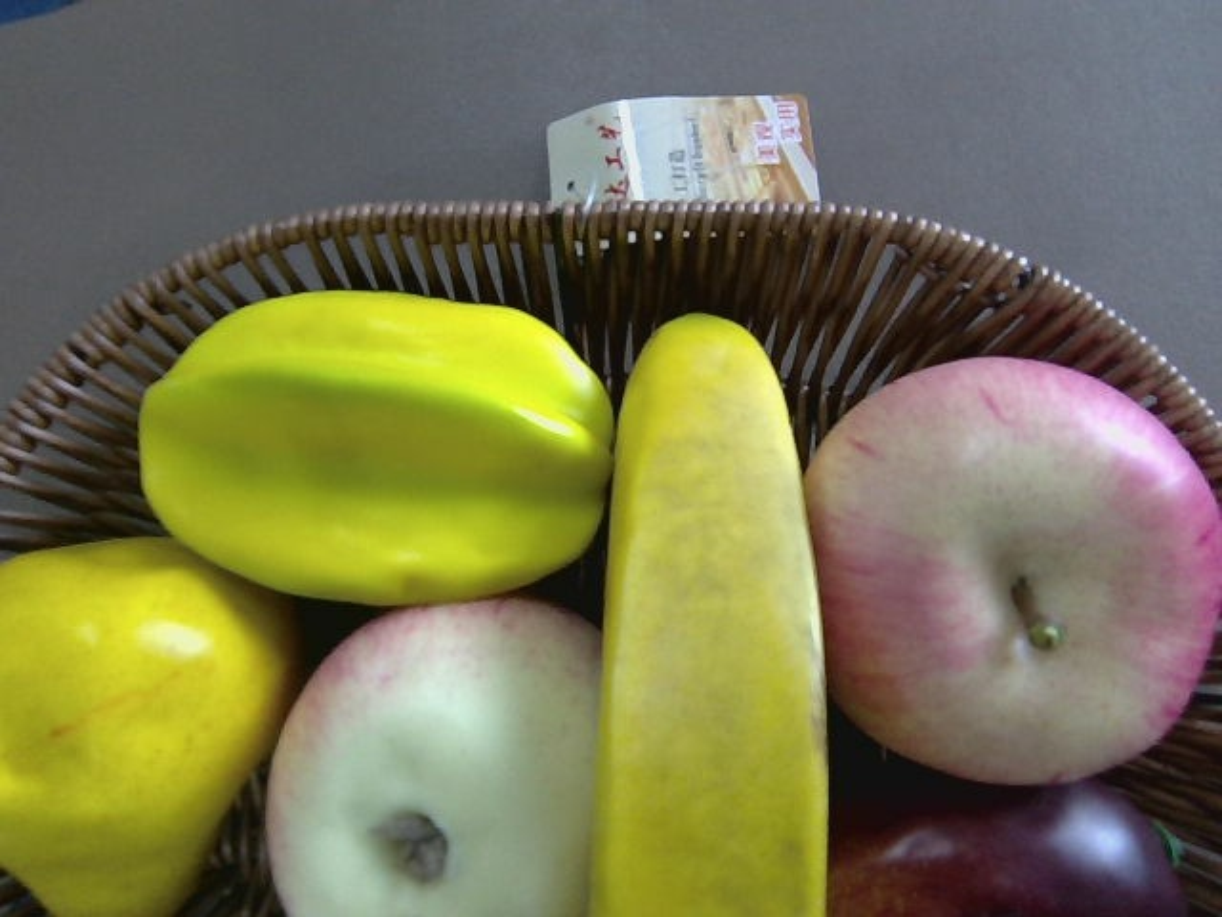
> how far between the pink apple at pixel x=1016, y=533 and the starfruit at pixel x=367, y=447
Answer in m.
0.121 m
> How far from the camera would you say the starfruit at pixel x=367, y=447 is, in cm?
17.3 cm
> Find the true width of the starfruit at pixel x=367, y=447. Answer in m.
0.067 m
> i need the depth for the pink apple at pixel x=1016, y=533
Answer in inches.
6.1 in
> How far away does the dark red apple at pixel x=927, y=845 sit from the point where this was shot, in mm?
172 mm
